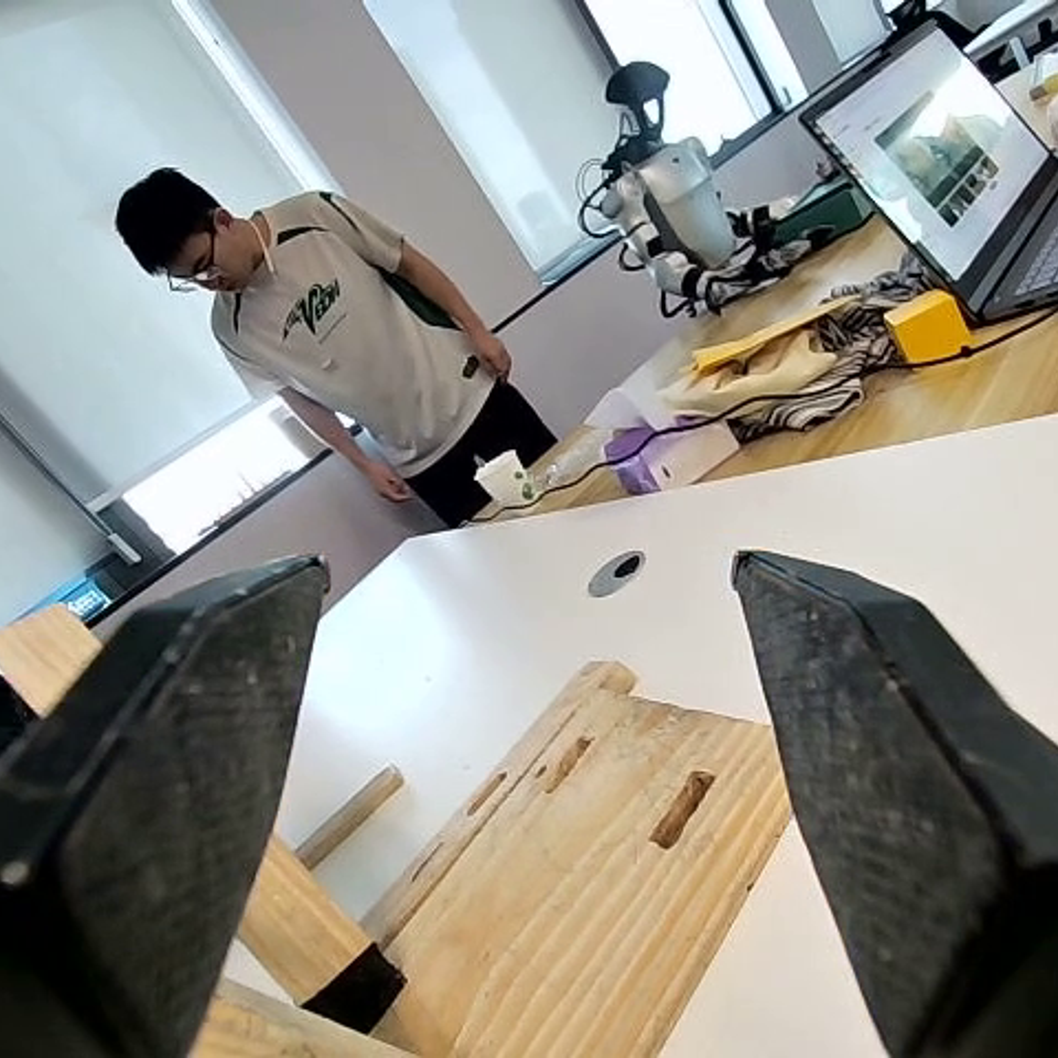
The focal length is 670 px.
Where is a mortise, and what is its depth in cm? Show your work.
Pixel: (666, 836)
Edge pixels: (659, 846), (704, 773)
Size in the image = √((704 − 659)² + (846 − 773)²) = 86 px
Actual size ≈ 3.8 cm
Distance = focal length × actual size / size in the image = 670 × 3.8 / 86 = 29.6 cm
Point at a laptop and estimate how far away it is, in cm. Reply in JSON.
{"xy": [1019, 232], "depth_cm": 61.6}
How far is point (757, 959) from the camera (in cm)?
23.2
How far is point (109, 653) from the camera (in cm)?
6.6
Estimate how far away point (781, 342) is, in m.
0.647
